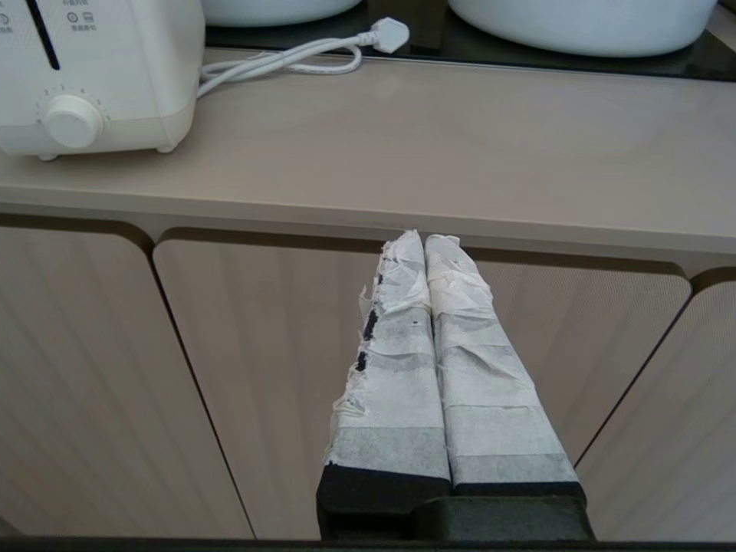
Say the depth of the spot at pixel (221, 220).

358 mm

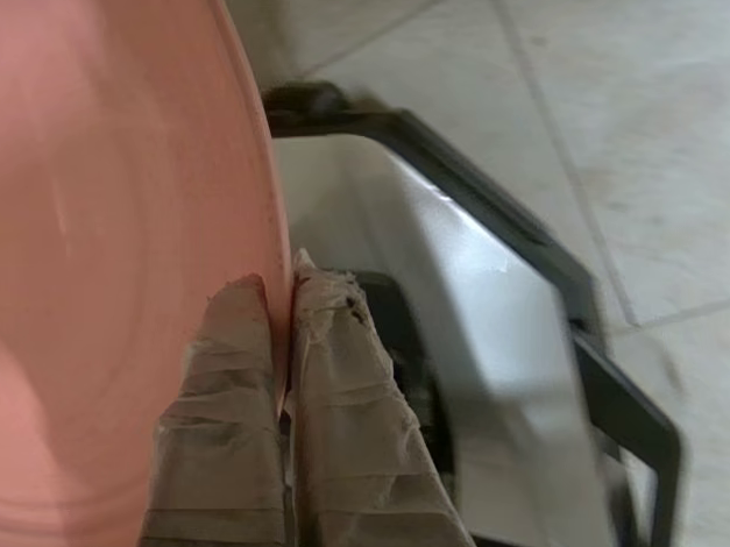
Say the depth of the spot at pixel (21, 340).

197 mm

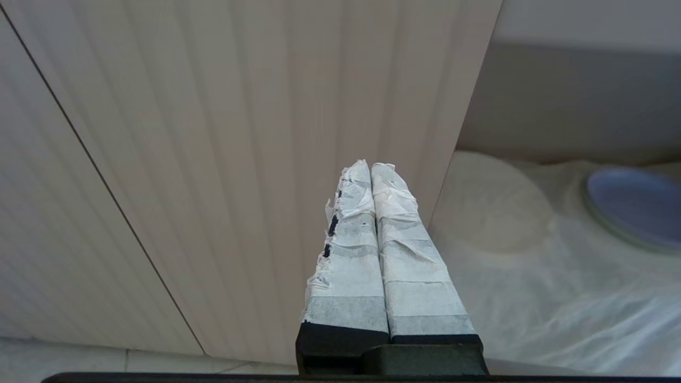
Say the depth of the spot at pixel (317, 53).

297 mm

